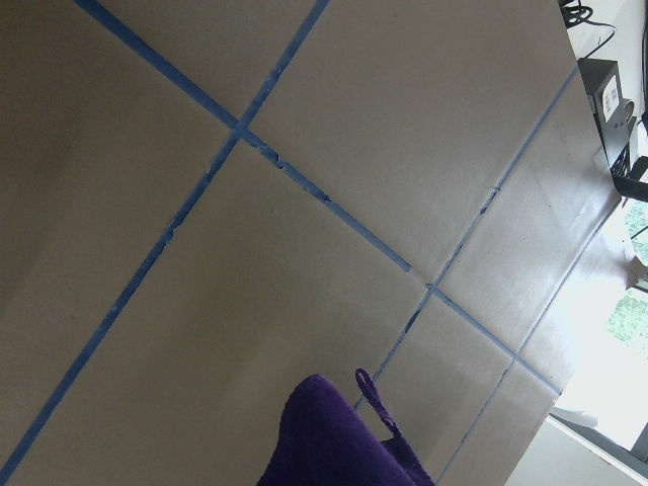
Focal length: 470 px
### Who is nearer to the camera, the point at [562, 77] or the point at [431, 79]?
the point at [431, 79]

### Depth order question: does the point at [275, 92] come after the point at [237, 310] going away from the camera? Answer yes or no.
no

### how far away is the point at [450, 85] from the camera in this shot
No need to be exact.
22 in

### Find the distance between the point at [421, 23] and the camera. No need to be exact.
19 in

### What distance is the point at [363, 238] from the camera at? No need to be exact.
22 in

